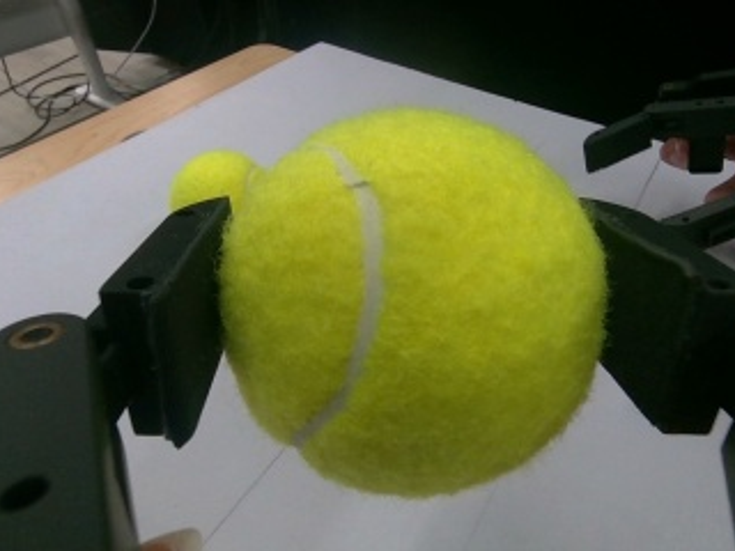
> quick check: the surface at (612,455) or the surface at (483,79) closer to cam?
surface at (612,455)
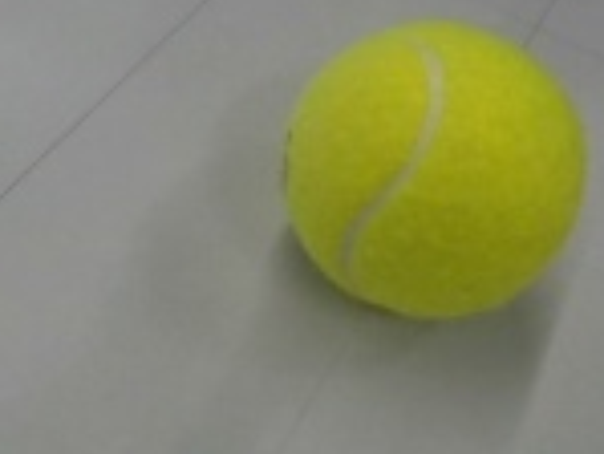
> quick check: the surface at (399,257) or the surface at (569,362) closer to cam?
surface at (399,257)
